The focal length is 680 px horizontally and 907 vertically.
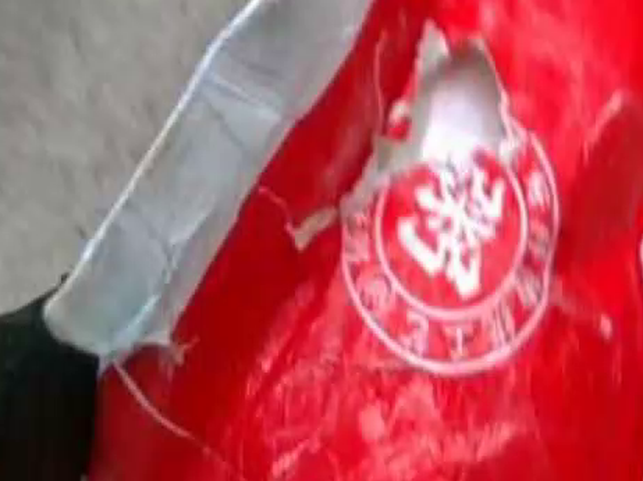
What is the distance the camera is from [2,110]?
185 millimetres

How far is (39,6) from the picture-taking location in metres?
0.197

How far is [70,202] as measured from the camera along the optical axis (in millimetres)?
171

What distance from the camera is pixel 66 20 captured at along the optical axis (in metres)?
0.194

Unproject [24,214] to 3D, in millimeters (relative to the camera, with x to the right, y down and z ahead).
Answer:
(-73, -5, 171)

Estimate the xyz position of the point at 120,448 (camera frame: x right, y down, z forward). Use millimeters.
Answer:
(-31, 24, 107)

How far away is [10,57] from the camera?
0.629 feet

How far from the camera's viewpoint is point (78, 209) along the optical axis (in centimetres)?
17.0

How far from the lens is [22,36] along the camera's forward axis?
7.63 inches

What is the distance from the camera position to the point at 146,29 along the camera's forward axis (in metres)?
0.188

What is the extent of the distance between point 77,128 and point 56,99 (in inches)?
0.41
